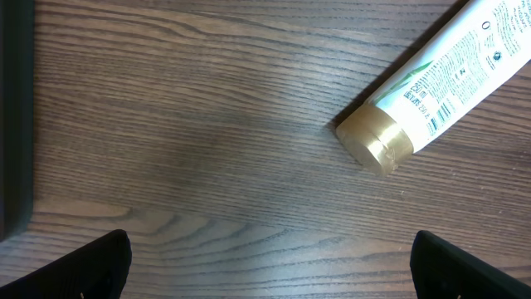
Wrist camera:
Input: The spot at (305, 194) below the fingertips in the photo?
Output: no
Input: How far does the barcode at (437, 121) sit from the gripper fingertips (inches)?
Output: 5.7
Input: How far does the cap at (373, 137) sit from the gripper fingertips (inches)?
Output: 4.3
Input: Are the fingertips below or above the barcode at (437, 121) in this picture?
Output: below
